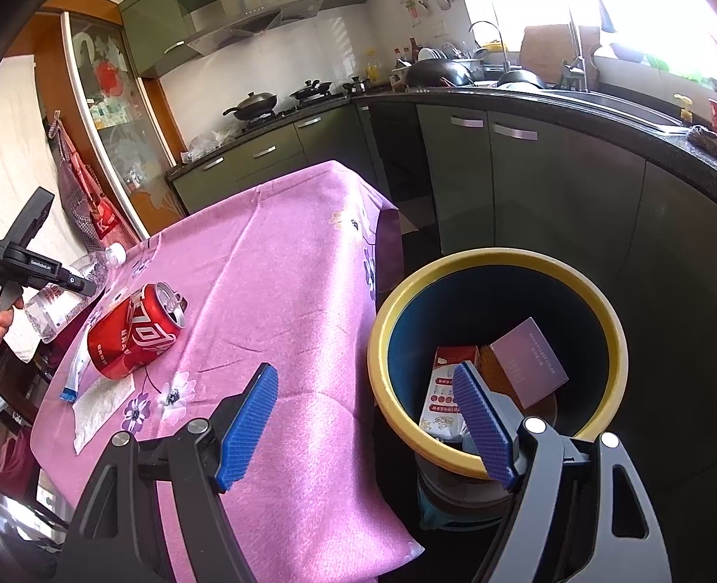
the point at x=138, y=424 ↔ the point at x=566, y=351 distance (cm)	43
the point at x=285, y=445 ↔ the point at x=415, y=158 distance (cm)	115
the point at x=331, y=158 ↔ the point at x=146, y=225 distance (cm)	117
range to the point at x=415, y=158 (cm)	107
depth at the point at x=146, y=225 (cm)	117
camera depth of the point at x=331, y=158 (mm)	1693
